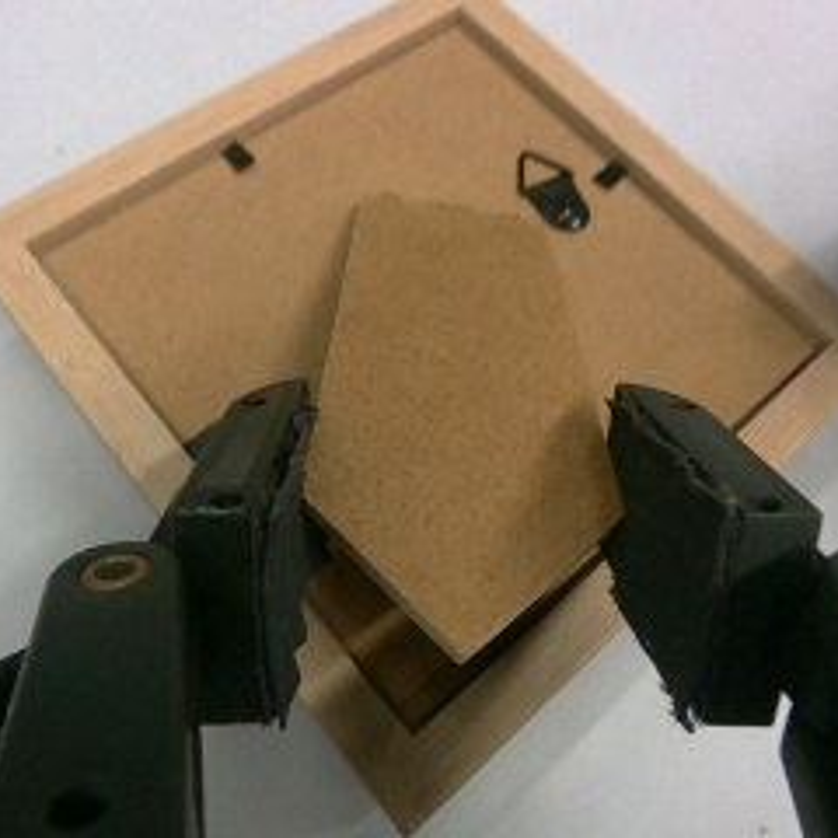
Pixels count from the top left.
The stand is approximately 1.4 in in width.
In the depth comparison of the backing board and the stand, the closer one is the stand.
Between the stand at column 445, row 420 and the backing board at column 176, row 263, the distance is 2.6 in.
